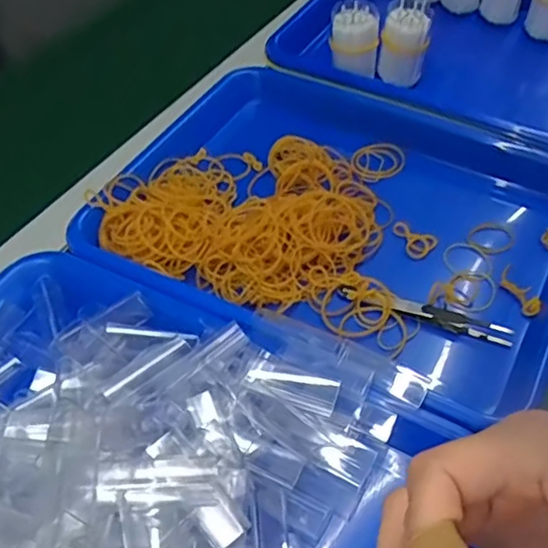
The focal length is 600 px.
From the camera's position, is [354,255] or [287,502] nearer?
[287,502]

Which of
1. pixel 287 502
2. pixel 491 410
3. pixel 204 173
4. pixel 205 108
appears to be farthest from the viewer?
pixel 205 108

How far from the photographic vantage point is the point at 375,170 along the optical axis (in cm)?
48.0

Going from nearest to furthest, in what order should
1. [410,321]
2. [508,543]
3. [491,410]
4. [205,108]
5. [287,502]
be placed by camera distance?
1. [508,543]
2. [287,502]
3. [491,410]
4. [410,321]
5. [205,108]

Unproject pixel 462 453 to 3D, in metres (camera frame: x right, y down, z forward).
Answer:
(0.062, 0.059, 0.186)

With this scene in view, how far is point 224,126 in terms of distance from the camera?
1.810 feet

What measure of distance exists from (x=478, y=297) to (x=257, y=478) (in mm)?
201

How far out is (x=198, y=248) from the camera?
0.42m

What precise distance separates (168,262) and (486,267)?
0.22 metres

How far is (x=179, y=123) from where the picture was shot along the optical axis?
55.8 centimetres

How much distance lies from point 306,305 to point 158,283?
3.82 inches

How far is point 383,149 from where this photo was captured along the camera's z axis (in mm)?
496

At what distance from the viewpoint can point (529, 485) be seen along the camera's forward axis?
0.18 meters

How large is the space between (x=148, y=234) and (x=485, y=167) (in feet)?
0.87

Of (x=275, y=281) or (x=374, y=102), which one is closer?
(x=275, y=281)

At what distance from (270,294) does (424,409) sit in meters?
0.13

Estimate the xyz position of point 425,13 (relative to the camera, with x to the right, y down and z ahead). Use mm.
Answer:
(124, -210, 496)

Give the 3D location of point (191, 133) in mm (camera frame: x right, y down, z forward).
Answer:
(-71, -122, 550)

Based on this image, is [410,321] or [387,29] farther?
[387,29]

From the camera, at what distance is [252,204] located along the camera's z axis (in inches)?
17.40

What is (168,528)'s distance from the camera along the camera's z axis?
279 millimetres

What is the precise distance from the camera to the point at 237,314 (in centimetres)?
36.6

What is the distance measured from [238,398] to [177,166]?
23.4 centimetres
